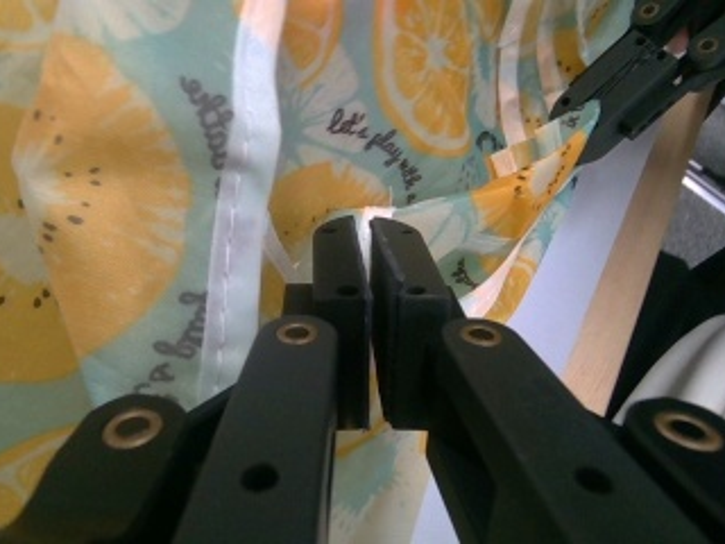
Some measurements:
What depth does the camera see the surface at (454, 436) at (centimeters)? 7.4 cm
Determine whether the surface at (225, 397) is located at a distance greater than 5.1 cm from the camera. yes
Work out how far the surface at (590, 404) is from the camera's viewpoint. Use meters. 0.196 m
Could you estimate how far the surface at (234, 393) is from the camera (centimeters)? 6.1 cm
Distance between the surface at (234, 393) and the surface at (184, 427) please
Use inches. 0.3 in
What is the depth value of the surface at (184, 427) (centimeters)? 5.8 cm
